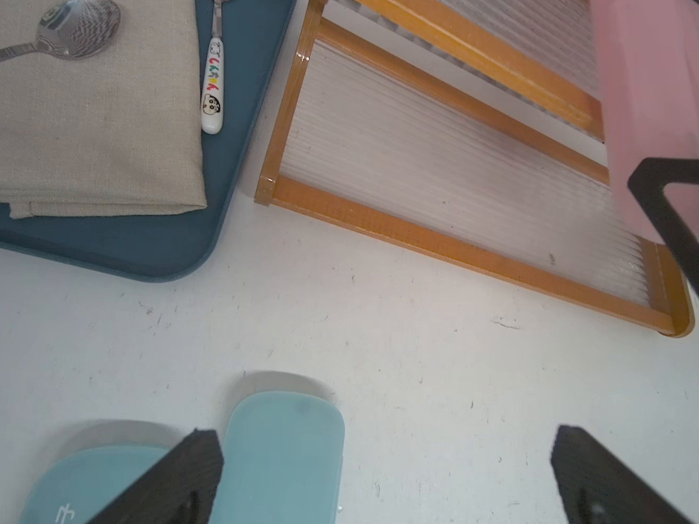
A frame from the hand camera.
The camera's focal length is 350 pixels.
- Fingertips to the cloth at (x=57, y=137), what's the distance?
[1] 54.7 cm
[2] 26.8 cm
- 2
